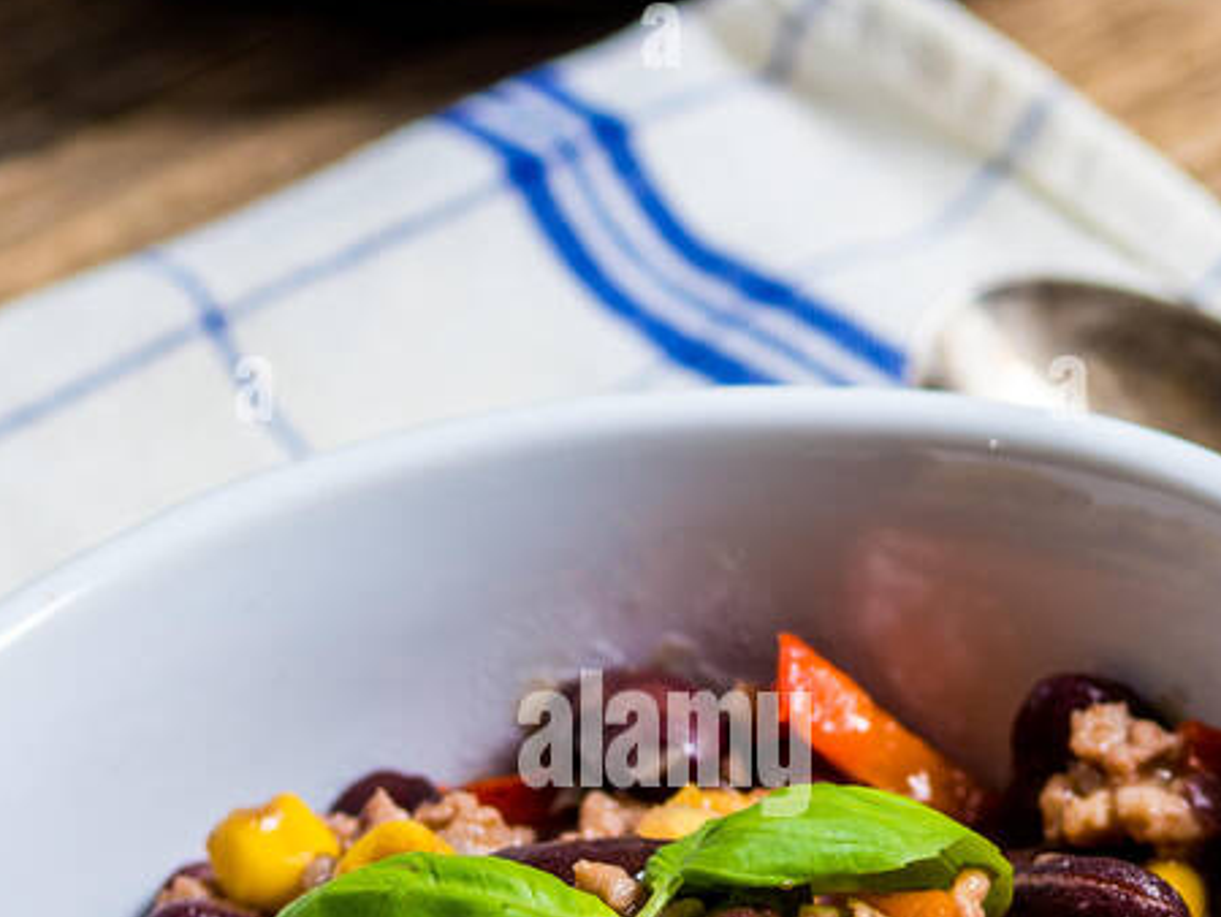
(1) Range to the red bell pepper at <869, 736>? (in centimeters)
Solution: The depth is 48.9 cm.
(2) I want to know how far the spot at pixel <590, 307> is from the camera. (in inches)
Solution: Roughly 24.2 in from the viewpoint.
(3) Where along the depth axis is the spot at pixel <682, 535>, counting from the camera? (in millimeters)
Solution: It's 490 mm away.
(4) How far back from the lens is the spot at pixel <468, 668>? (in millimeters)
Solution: Depth: 497 mm.
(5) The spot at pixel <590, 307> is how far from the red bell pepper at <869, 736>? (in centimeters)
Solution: Approximately 14.1 cm.
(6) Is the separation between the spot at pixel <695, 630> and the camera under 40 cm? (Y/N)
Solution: N
